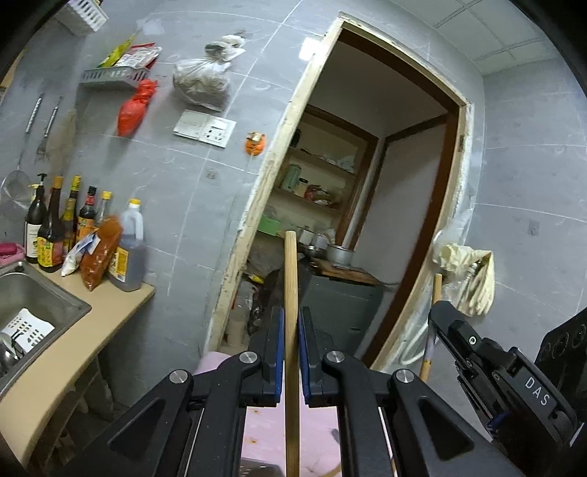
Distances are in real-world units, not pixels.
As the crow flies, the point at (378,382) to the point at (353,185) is 2.04 m.
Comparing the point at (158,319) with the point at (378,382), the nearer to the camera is the point at (378,382).
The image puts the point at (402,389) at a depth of 0.06 m.
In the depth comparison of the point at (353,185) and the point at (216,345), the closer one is the point at (216,345).
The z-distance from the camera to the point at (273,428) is 0.31 m.
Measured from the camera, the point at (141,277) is 0.55 m away.
